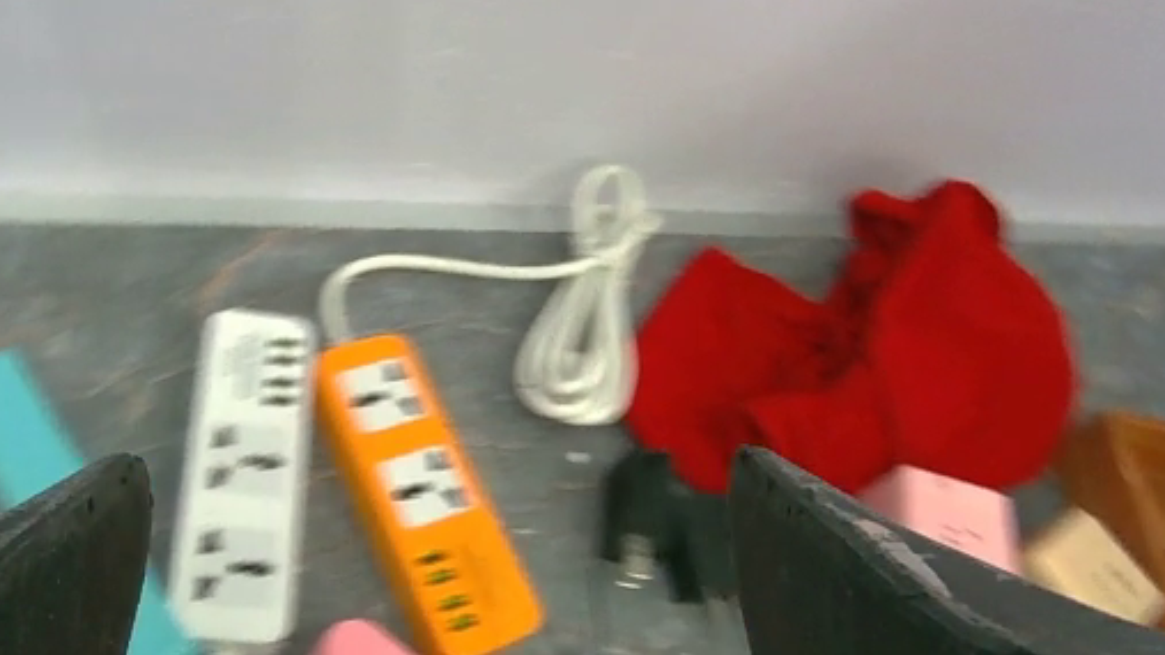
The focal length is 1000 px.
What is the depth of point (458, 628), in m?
0.422
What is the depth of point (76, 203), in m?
0.521
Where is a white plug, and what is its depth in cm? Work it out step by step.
Pixel: (247, 460)
Endpoints: (183, 472), (304, 482)
Span in the image = √((304 − 183)² + (482 − 472)²) = 121 px
True span ≈ 5.2 cm
Distance = focal length × true span ÷ span in the image = 1000 × 5.2 ÷ 121 = 43.0 cm
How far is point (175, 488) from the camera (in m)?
0.454
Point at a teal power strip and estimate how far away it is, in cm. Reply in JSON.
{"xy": [14, 440], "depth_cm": 39.5}
